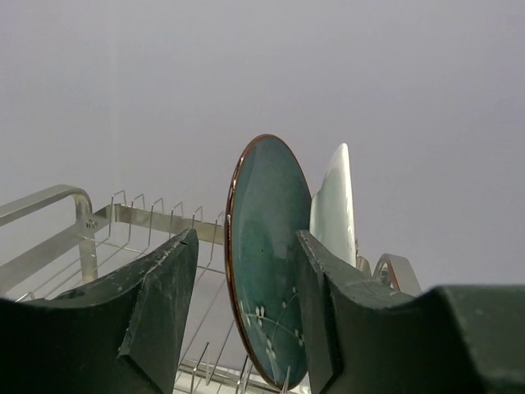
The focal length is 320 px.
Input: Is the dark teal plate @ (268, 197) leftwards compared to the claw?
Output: no
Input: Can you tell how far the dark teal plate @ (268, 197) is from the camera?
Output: about 9.8 in
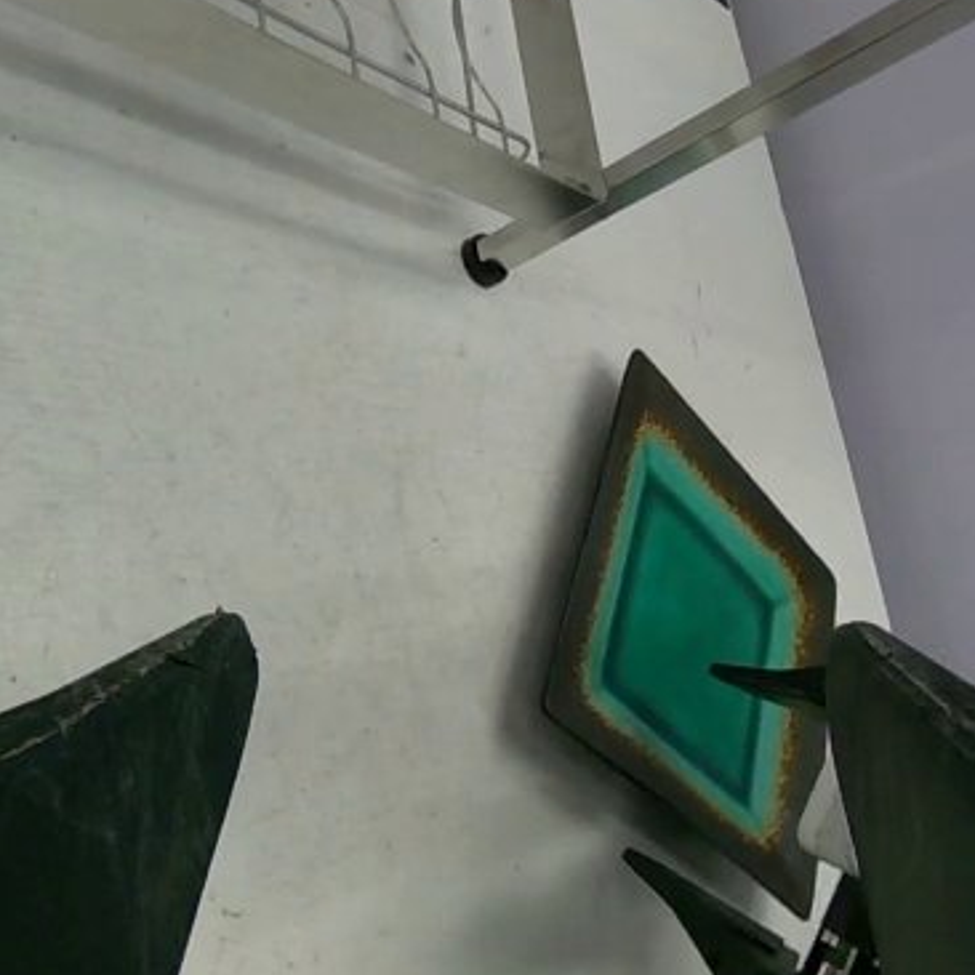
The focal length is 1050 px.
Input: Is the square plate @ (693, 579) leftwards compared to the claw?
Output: no
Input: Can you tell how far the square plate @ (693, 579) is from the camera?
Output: about 20.5 in
